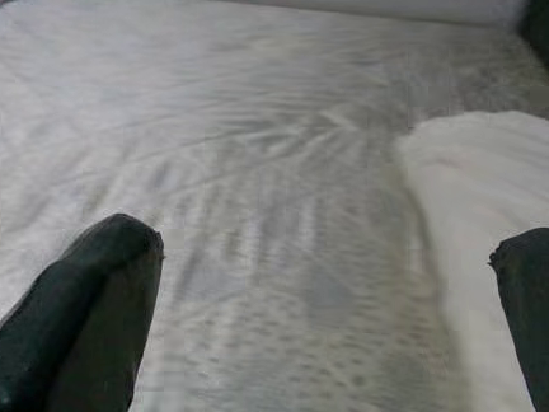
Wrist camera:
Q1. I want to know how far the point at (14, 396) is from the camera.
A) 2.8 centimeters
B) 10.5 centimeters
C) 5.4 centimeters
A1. C

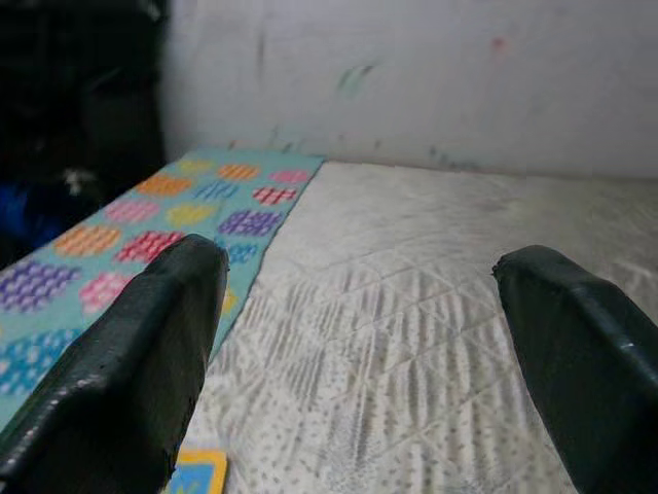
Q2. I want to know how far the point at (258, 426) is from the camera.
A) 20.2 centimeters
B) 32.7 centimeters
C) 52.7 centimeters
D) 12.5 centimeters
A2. C

